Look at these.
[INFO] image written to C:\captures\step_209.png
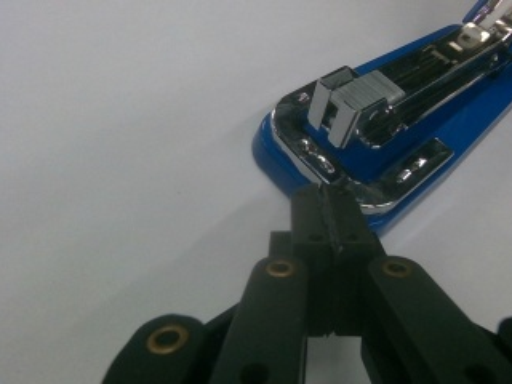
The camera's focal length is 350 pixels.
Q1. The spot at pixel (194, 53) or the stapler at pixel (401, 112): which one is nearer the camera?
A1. Of the two, the spot at pixel (194, 53) and the stapler at pixel (401, 112), the one nearest the camera is the stapler at pixel (401, 112).

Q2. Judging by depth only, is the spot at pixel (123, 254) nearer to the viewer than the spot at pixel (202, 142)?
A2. yes

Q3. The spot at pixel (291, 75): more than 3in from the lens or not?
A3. yes

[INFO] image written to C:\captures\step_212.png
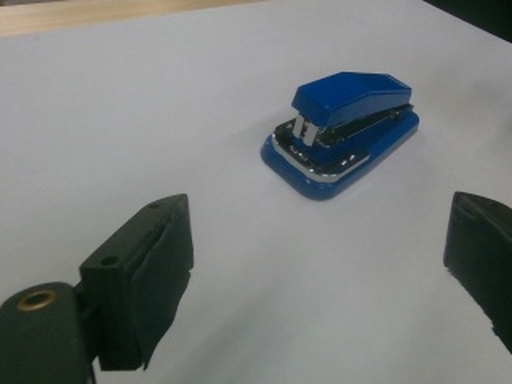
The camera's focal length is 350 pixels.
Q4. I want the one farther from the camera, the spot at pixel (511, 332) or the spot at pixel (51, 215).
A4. Comparing the spot at pixel (511, 332) with the spot at pixel (51, 215), the object at greater depth is the spot at pixel (51, 215).

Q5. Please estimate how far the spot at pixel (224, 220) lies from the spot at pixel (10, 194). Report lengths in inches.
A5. The segment joining the spot at pixel (224, 220) and the spot at pixel (10, 194) has a length of 4.2in.

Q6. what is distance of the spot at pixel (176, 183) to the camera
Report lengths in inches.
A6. The distance from the camera to the spot at pixel (176, 183) is 7.9in.

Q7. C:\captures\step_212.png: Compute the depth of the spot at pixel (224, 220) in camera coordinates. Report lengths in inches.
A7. Measured from the camera, the spot at pixel (224, 220) is 7.5in away.

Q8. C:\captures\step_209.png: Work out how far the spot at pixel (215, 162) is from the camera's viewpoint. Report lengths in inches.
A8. The range from the camera to the spot at pixel (215, 162) is 4.9in.

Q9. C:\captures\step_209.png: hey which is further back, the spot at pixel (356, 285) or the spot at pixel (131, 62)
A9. When the spot at pixel (356, 285) and the spot at pixel (131, 62) are compared by camera distance, the farther is the spot at pixel (131, 62).

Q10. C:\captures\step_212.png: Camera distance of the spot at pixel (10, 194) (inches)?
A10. Along the camera's viewing axis, the spot at pixel (10, 194) is 7.2in out.

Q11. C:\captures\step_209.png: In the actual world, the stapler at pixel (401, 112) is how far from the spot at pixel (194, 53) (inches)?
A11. The real-world distance between the stapler at pixel (401, 112) and the spot at pixel (194, 53) is approximately 3.6in.

